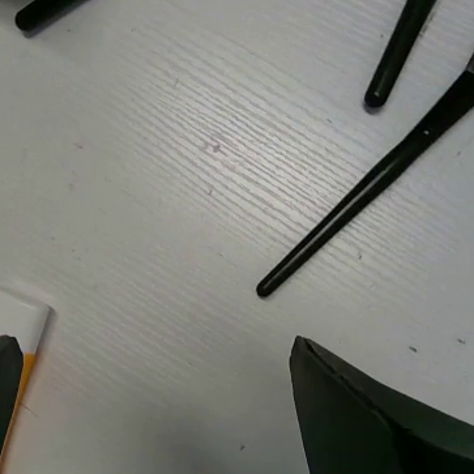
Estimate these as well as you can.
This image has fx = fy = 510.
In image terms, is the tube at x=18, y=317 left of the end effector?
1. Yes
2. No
1
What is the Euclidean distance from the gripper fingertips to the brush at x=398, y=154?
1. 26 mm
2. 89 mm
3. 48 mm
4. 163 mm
4
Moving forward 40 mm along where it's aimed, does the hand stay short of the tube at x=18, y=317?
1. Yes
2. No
1
